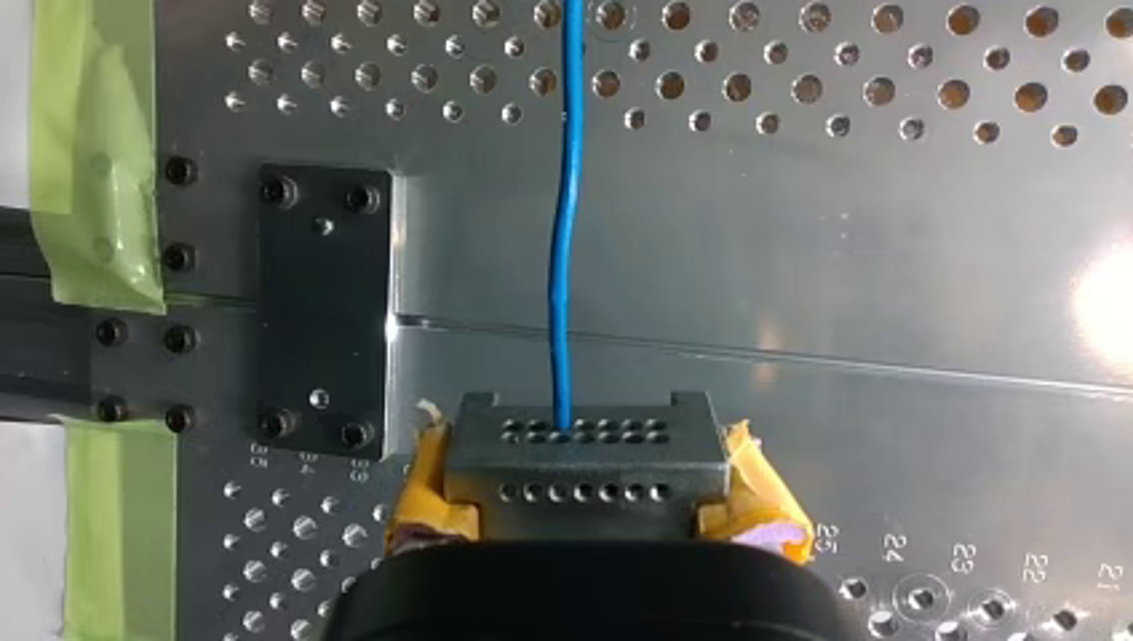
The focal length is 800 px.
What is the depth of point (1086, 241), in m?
0.226
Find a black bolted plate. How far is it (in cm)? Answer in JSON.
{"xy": [321, 305], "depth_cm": 27.7}
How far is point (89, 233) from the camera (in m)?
0.292
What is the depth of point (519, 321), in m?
0.266
